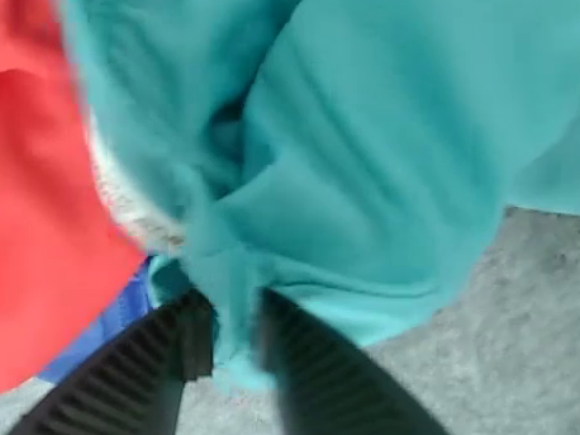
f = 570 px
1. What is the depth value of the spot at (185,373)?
Around 0.117 meters
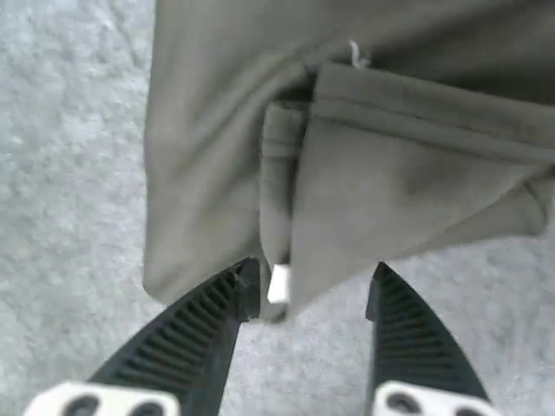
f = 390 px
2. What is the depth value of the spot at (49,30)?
Around 0.161 meters
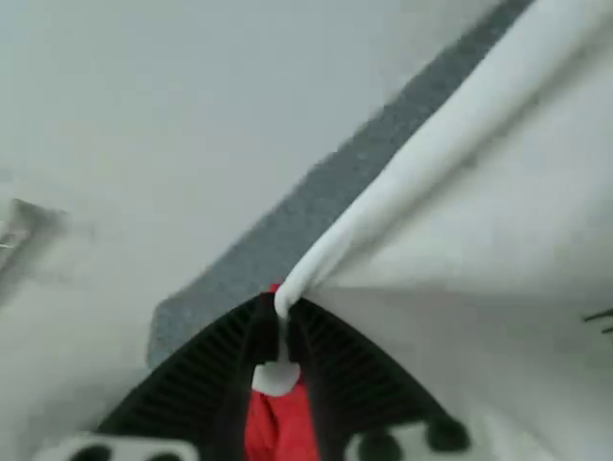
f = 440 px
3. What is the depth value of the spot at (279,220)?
Around 0.562 meters
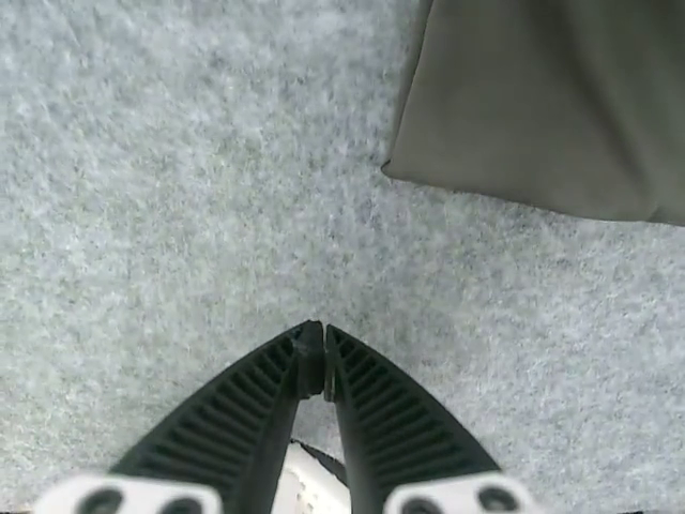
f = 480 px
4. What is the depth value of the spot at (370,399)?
Around 0.102 meters
